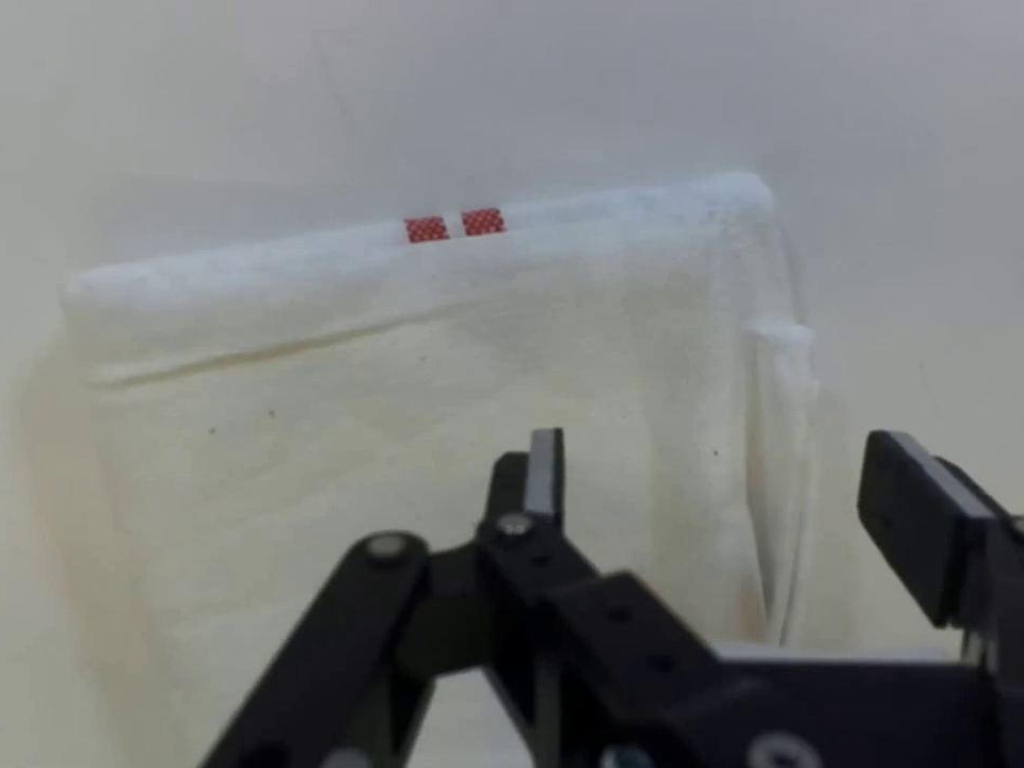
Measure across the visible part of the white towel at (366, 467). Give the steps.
Real span ≈ 18.2 cm
Edge pixels: (120, 516), (812, 379)
Apparent span = √((812 - 120)² + (516 - 379)²) = 705 px
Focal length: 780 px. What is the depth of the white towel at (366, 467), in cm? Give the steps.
Depth = focal length · real span / apparent span = 780 · 18.2 / 705 = 20.1 cm
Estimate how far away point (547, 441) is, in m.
0.154
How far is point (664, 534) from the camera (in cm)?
21.2
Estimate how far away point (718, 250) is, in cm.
19.9
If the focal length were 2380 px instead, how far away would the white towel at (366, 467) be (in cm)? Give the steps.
Depth = focal length · real span / apparent span = 2380 · 18.2 / 705 = 61.4 cm
